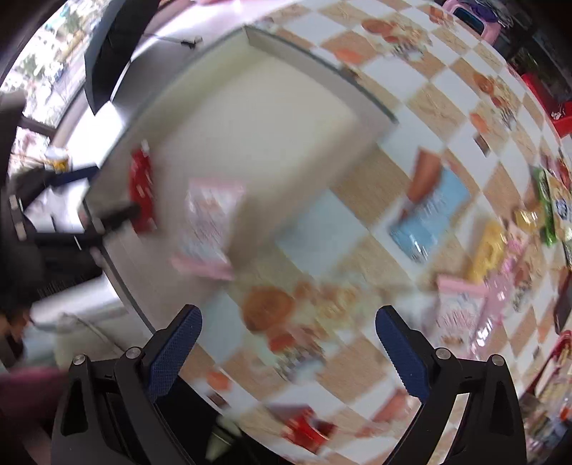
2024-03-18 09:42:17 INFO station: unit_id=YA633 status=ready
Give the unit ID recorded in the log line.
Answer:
YA633
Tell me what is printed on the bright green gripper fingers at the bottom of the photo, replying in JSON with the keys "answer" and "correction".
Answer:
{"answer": null, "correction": "The gripper fingers at the bottom are black and grey-blue, not bright green."}
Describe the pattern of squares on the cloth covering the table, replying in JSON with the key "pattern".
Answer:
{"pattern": "checkered"}
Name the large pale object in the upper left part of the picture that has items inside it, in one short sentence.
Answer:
It is an open box or bin.
What is the depth value of the checkered tablecloth at (357, 361) (cm)? A rough figure will do. Answer in JSON.
Answer:
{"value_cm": 16}
